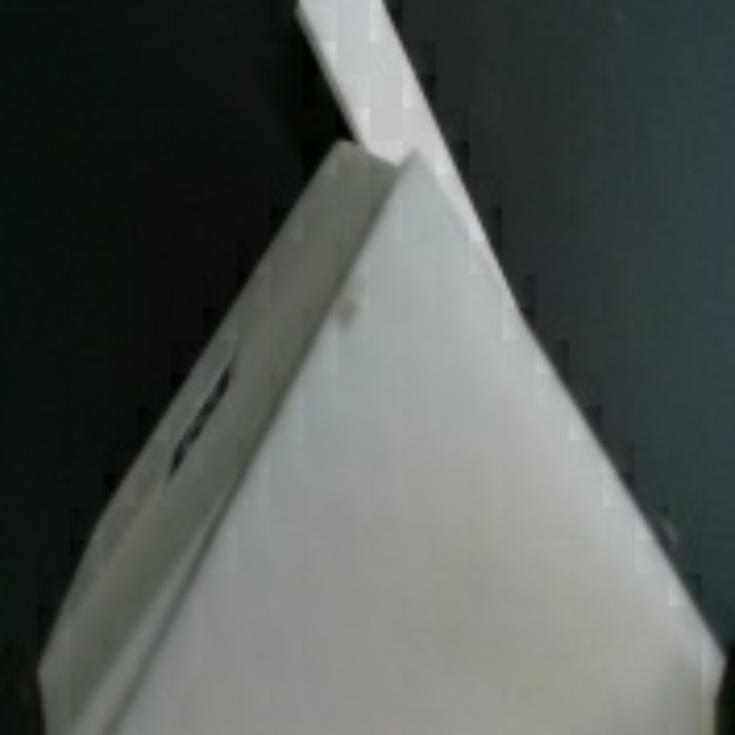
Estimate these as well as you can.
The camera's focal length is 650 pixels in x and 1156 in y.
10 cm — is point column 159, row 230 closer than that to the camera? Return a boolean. False
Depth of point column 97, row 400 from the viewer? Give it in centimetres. Approx. 24.1 cm
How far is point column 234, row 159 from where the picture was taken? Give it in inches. Approx. 9.4 in
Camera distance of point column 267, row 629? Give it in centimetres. Approx. 8.6 cm
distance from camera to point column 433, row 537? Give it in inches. Approx. 3.4 in
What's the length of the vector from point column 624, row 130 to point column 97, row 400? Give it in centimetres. Approx. 20.9 cm
